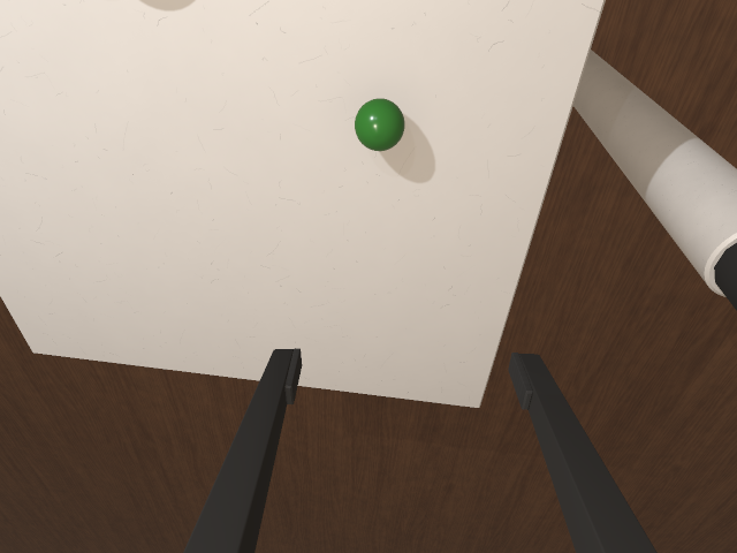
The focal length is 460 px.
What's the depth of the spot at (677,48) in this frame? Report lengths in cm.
112.8 cm
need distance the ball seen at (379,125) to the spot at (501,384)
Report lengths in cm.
173.7 cm
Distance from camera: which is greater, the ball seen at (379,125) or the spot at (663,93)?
the spot at (663,93)
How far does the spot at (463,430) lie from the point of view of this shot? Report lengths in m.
2.140 m
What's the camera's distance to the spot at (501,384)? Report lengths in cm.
192.2 cm
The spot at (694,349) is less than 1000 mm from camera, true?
no
